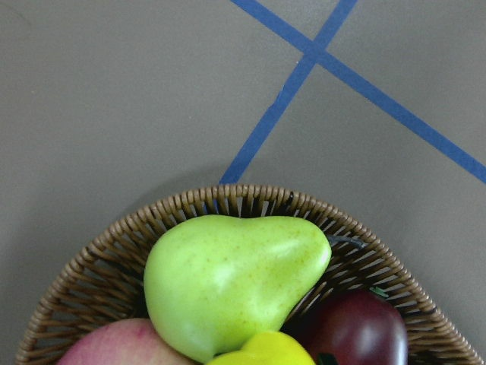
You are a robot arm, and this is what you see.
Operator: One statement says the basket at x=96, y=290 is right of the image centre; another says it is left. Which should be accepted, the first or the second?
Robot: the second
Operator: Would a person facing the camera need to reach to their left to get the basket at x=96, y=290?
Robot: no
